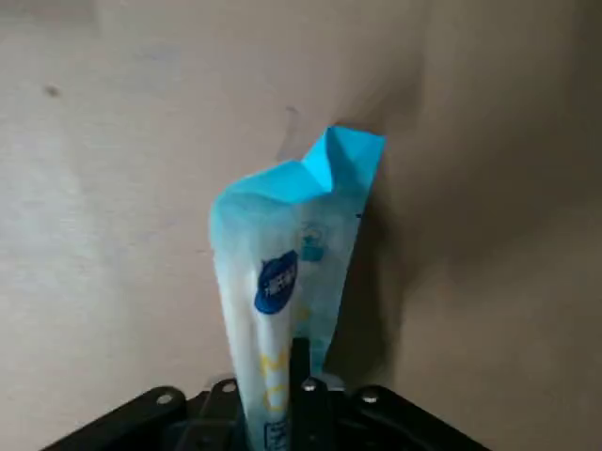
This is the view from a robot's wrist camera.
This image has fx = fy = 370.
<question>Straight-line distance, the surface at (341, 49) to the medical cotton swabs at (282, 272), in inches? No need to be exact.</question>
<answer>Roughly 3 inches.</answer>
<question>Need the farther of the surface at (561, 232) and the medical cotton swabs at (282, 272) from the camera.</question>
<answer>The surface at (561, 232) is deeper.</answer>
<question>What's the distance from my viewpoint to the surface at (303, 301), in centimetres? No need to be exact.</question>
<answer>Its depth is about 14 centimetres.</answer>
